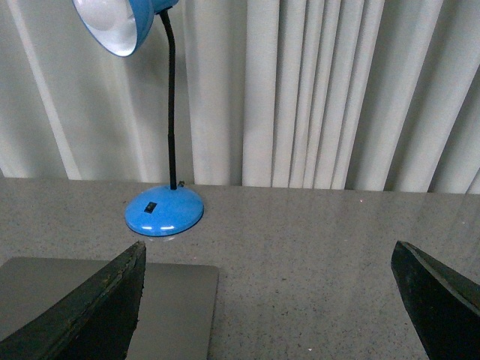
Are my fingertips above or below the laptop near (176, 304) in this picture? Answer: Above
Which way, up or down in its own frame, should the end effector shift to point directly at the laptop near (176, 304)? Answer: Down
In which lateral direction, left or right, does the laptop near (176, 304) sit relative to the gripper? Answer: Left
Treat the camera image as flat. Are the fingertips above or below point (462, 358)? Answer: Above
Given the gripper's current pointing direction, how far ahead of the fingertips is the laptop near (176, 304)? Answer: 6.6 in
